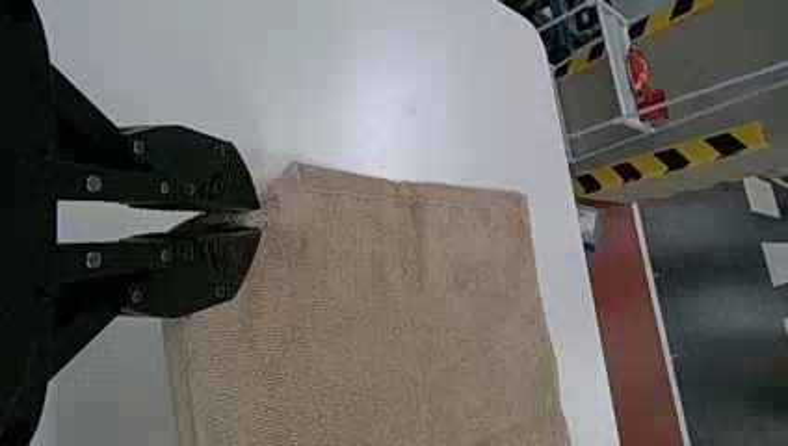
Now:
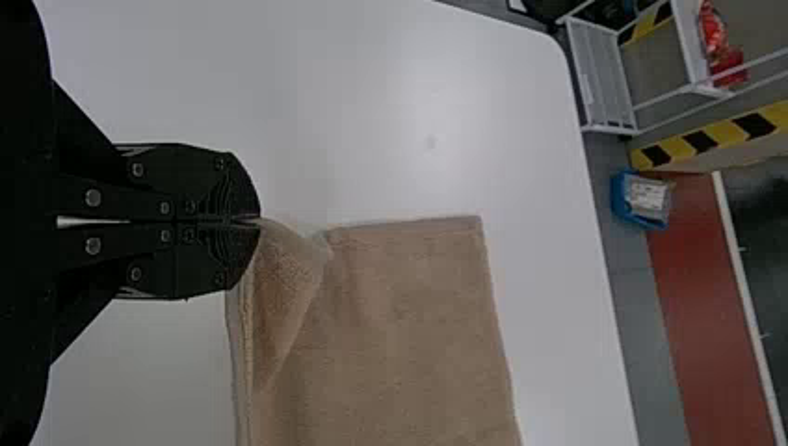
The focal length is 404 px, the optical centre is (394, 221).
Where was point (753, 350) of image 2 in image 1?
[666, 369]
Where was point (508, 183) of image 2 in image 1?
[490, 164]
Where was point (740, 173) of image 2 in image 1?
[655, 206]
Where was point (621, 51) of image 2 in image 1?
[558, 84]
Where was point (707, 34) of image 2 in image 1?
[634, 73]
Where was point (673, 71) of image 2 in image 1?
[605, 104]
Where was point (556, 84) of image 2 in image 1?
[534, 70]
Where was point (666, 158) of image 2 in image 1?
[597, 186]
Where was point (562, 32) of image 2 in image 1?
hidden
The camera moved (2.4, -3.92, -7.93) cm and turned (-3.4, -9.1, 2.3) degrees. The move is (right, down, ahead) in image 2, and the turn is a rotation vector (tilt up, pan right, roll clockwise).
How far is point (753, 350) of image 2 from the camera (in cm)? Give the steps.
In image 1: (666, 369)
Lens distortion: small
With the camera's turn undone = (666, 369) rotated by (3.4, 9.1, -2.3) degrees = (770, 347)
Disparity in x = 770 - 753 = 17 px
Pixels from centre = 770 - 394 = 376 px
Depth = (focal length · move right - pixels from centre · move ahead) / disparity = (404 · 2.4 - 376 · (-7.93)) / 17 = (969.6 - (-2981.68)) / 17 = 3951.28 / 17 = 232.4 cm
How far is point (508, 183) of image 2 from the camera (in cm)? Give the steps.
In image 1: (490, 164)
Lens distortion: small
With the camera's turn undone = (490, 164) rotated by (3.4, 9.1, -2.3) degrees = (559, 130)
Disparity in y = 130 - 183 = -53 px
Pixels from centre = 130 - 221 = -91 px
Depth = (focal length · move down - pixels from centre · move ahead) / disparity = (404 · (-3.92) - (-91) · (-7.93)) / (-53) = (-1583.68 - 721.63) / (-53) = -2305.31 / (-53) = 43.5 cm
